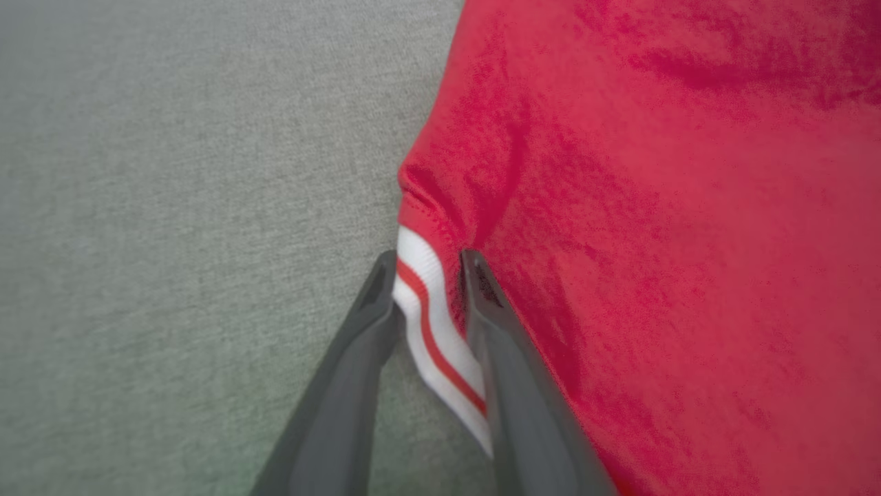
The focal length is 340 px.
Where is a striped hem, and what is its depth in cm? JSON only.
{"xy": [441, 344], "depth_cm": 8.6}
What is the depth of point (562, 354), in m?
0.09
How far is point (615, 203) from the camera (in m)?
0.10
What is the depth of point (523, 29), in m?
0.13
